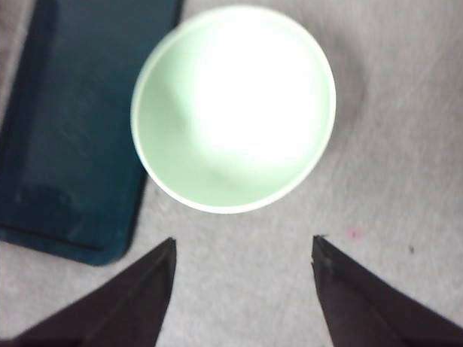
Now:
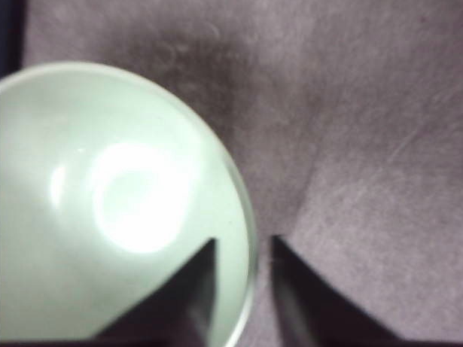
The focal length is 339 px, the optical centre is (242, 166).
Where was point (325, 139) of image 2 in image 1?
[373, 70]
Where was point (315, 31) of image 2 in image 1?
[363, 7]
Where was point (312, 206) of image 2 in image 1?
[366, 115]
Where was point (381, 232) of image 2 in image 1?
[416, 129]
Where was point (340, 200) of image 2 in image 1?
[385, 109]
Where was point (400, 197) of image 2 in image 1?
[428, 104]
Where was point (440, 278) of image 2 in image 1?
out of view
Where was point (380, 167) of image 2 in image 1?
[412, 85]
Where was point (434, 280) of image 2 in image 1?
[458, 160]
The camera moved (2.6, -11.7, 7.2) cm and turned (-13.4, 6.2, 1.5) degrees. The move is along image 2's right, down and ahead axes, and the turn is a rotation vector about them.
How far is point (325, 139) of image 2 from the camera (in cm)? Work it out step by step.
In image 1: (373, 70)
Lens distortion: small
With the camera's turn undone = (373, 70) rotated by (13.4, -6.2, -1.5) degrees = (339, -21)
Disparity in y = -21 - 139 = -160 px
Pixels from centre = -21 - 166 = -187 px
Depth = (focal length * move down - pixels from centre * move ahead) / disparity = (339 * (-11.7) - (-187) * 7.2) / (-160) = (-3966.3 - (-1346.4)) / (-160) = -2619.9 / (-160) = 16.4 cm
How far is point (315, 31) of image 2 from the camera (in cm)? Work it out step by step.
In image 1: (363, 7)
Lens distortion: small
With the camera's turn undone = (363, 7) rotated by (13.4, -6.2, -1.5) degrees = (332, -99)
Disparity in y = -99 - 31 = -130 px
Pixels from centre = -99 - 166 = -265 px
Depth = (focal length * move down - pixels from centre * move ahead) / disparity = (339 * (-11.7) - (-265) * 7.2) / (-130) = (-3966.3 - (-1908)) / (-130) = -2058.3 / (-130) = 15.8 cm
